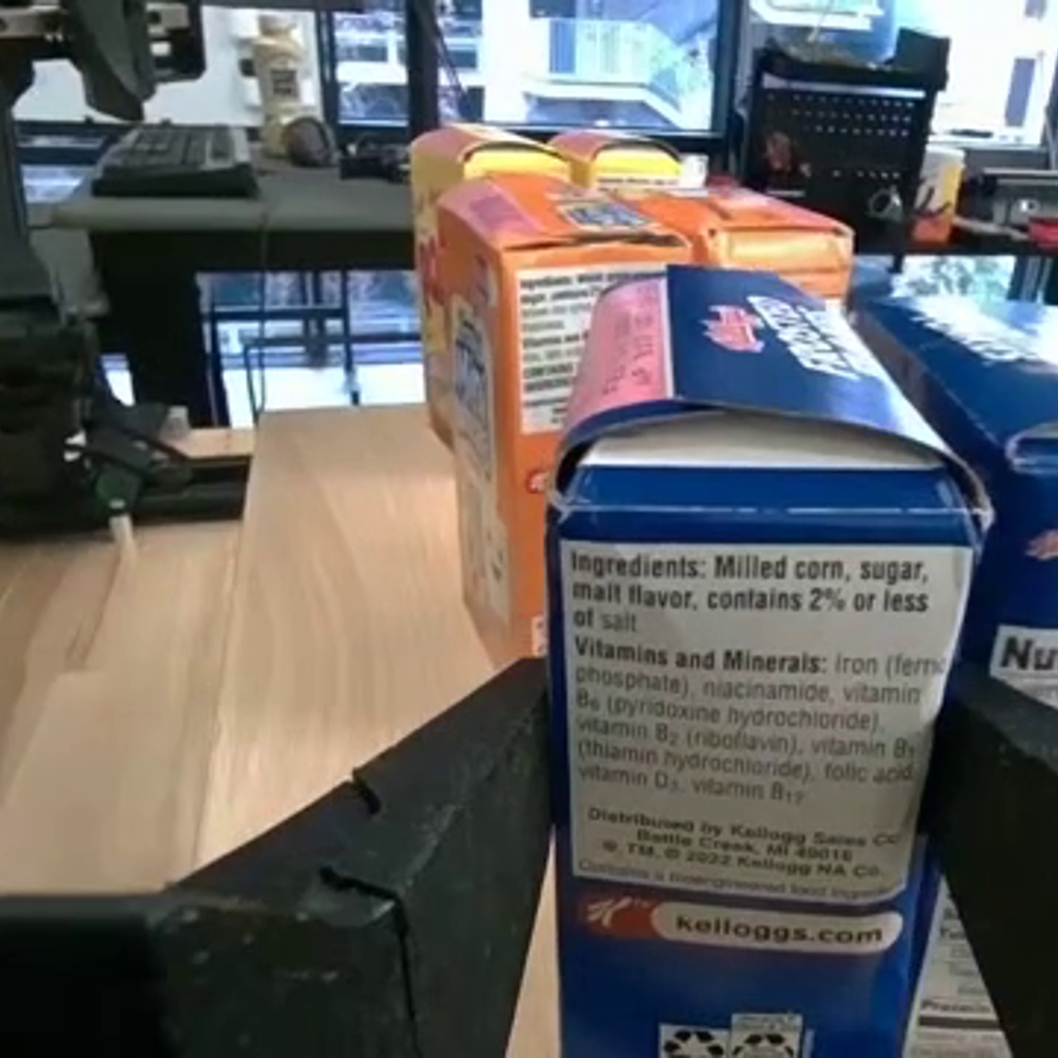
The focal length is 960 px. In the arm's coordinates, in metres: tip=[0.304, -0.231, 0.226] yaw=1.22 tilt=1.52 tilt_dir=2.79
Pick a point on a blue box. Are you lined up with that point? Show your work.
Blue box: at (765, 515)
Spot straight below the gripper: (749, 691)
Gap right in the picture ≈ -0.004 m
Gap up in the picture ≈ -0.018 m (measured parallel to the ground, though from here the point appears above the landing spot)
Picture right, in the arm's axes = (cos(yaw), sin(yaw)) = (cos(1.22), sin(1.22)) = (0.344, 0.939)
Picture up, in the arm's axes = (-sin(yaw), cos(yaw)) = (-0.939, 0.344)
Move = gap right × picture right + gap up × picture up = -0.004 × (0.344, 0.939) + (-0.018) × (-0.939, 0.344) = (0.016, -0.010) m
New position = tip + move = (0.304, -0.231) + (0.016, -0.010) = (0.320, -0.241) m
Length of the move = √(0.016² + (-0.010)²) = 0.019 m
Lined up (within 0.02 m)? 0.019 < 0.02, so yes
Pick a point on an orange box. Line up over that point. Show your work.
Orange box: at (750, 233)
Spot straight below the gripper: (749, 691)
Gap right in the picture ≈ 0.008 m
Gap up in the picture ≈ 0.141 m
Picture right, in the arm's axes = (cos(yaw), sin(yaw)) = (cos(1.22), sin(1.22)) = (0.344, 0.939)
Picture up, in the arm's axes = (-sin(yaw), cos(yaw)) = (-0.939, 0.344)
Move = gap right × picture right + gap up × picture up = 0.008 × (0.344, 0.939) + 0.141 × (-0.939, 0.344) = (-0.130, 0.056) m
New position = tip + move = (0.304, -0.231) + (-0.130, 0.056) = (0.174, -0.175) m
Length of the move = √((-0.130)² + 0.056²) = 0.142 m
Lined up before moving (within 0.02 m)? 0.142 ≥ 0.02, so no
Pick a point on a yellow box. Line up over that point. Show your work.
Yellow box: at (615, 160)
Spot straight below the gripper: (749, 691)
Gap right in the picture ≈ -0.031 m
Gap up in the picture ≈ 0.294 m
Picture right, in the arm's axes = (cos(yaw), sin(yaw)) = (cos(1.22), sin(1.22)) = (0.344, 0.939)
Picture up, in the arm's axes = (-sin(yaw), cos(yaw)) = (-0.939, 0.344)
Move = gap right × picture right + gap up × picture up = -0.031 × (0.344, 0.939) + 0.294 × (-0.939, 0.344) = (-0.287, 0.072) m
New position = tip + move = (0.304, -0.231) + (-0.287, 0.072) = (0.017, -0.159) m
Length of the move = √((-0.287)² + 0.072²) = 0.296 m
Lined up before moving (within 0.02 m)? 0.296 ≥ 0.02, so no
